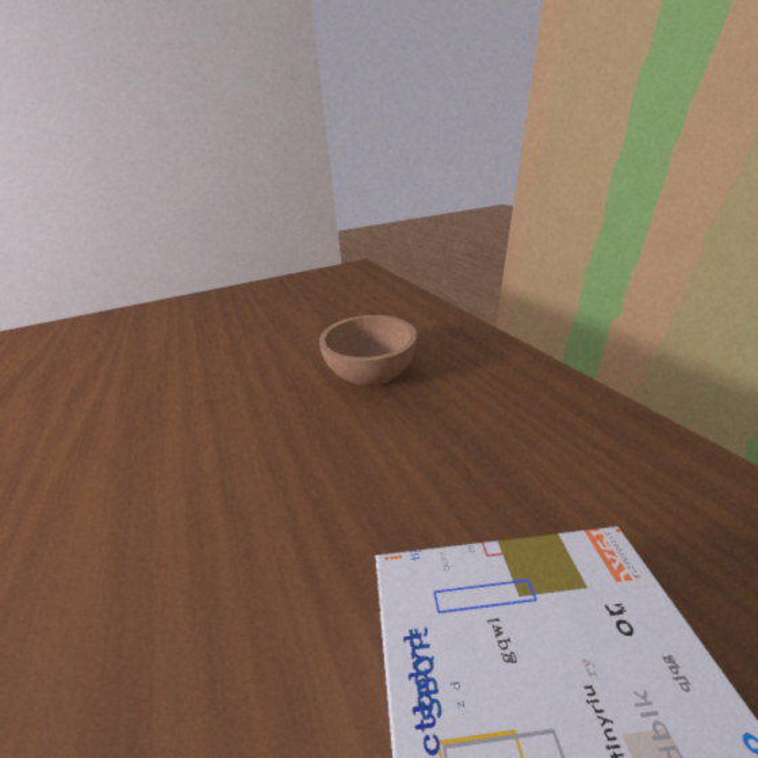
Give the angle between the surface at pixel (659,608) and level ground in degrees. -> 0
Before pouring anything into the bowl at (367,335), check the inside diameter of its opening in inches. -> 2.9
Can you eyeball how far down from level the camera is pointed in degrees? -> 34
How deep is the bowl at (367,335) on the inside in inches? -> 1.3
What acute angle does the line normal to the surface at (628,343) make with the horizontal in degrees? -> 0
